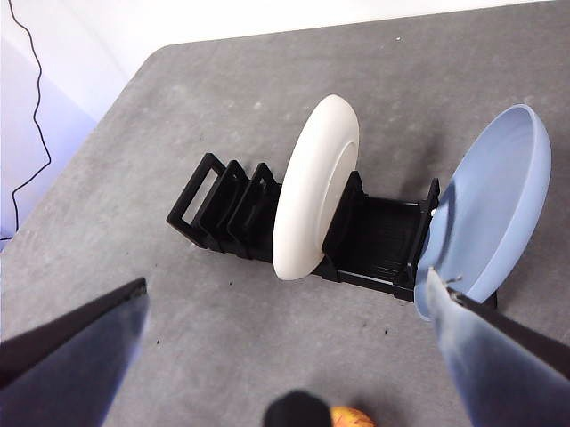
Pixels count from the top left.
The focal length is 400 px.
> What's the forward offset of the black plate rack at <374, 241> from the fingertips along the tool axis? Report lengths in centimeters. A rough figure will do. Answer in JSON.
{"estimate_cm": 32}
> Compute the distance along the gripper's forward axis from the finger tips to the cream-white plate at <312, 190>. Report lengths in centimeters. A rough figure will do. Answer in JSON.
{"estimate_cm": 21}
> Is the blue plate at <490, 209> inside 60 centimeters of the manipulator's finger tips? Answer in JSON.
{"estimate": true}
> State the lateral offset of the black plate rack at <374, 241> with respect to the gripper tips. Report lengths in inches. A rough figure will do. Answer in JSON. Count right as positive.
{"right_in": 4}
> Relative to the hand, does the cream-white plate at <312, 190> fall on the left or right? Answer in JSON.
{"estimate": "right"}
